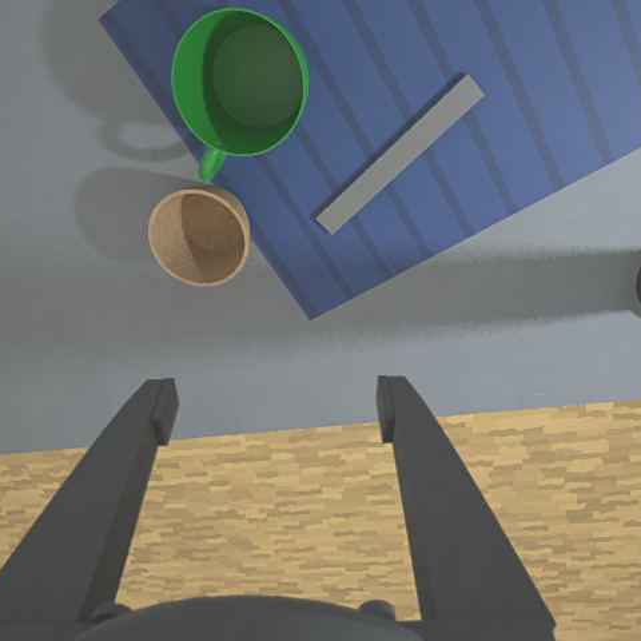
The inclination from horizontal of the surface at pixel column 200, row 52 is 84 deg.
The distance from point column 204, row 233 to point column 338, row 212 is 4.8 inches.
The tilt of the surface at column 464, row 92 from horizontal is 0 deg.
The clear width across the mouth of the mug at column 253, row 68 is 3.4 inches.
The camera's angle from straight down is 29 deg.
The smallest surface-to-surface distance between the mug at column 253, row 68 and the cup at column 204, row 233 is 0.3 inches.
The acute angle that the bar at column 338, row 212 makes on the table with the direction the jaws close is 44 deg.
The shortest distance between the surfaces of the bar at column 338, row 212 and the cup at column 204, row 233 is 2.3 inches.
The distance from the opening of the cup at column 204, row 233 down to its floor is 2.0 inches.
